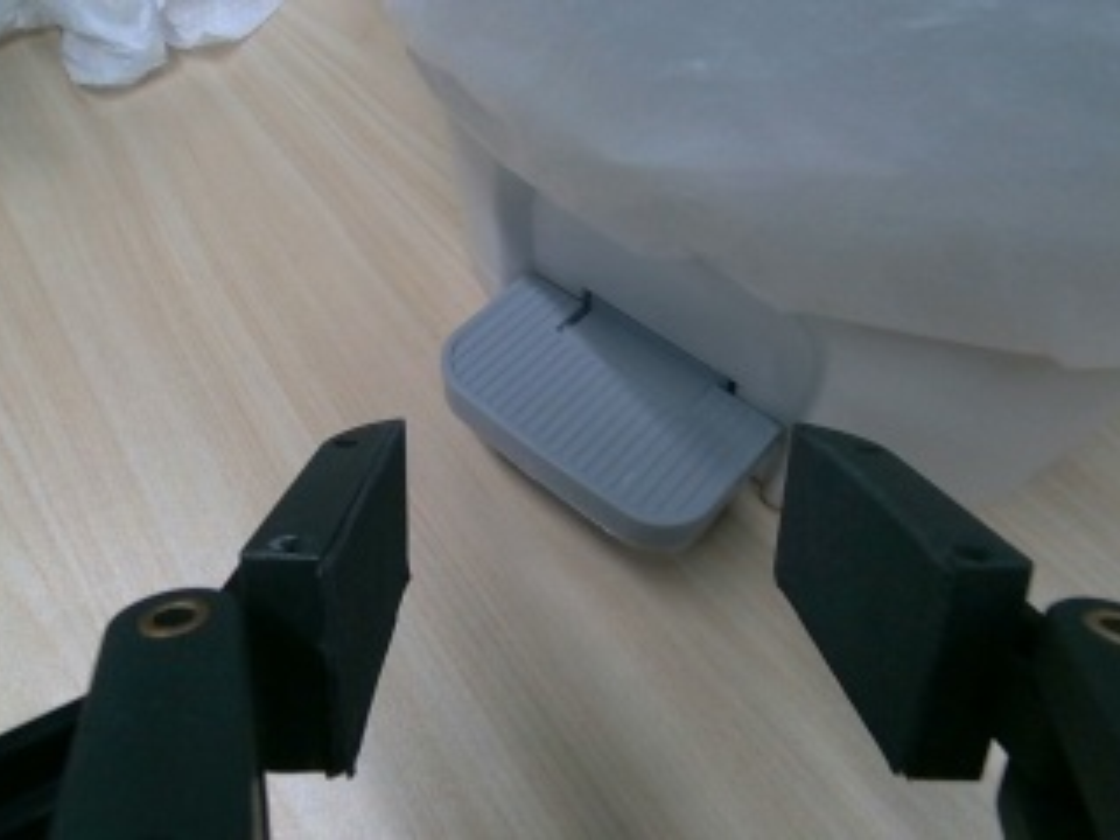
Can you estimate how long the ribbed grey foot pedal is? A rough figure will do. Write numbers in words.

seven centimetres

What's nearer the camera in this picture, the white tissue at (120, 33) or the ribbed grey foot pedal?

the ribbed grey foot pedal

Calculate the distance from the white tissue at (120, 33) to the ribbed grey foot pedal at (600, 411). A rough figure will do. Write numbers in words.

twenty-three centimetres

